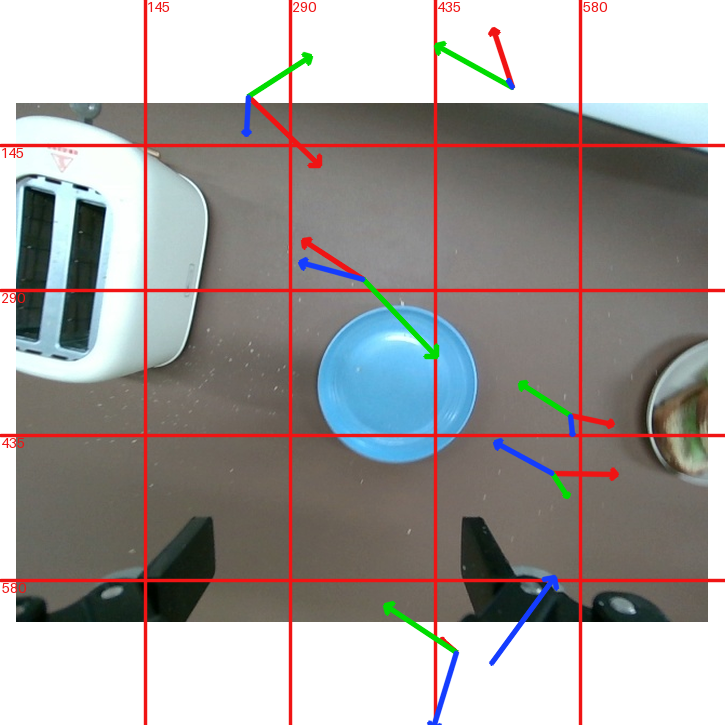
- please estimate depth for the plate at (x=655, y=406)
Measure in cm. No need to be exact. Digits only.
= 55
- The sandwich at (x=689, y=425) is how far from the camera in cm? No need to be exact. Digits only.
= 52
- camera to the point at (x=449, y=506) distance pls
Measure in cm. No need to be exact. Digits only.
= 58
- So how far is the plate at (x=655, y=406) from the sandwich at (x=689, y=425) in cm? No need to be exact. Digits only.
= 4
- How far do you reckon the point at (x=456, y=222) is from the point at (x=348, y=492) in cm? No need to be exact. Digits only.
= 38
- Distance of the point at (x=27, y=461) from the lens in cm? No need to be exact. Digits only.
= 54
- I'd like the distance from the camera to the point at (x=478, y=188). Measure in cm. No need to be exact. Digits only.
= 51
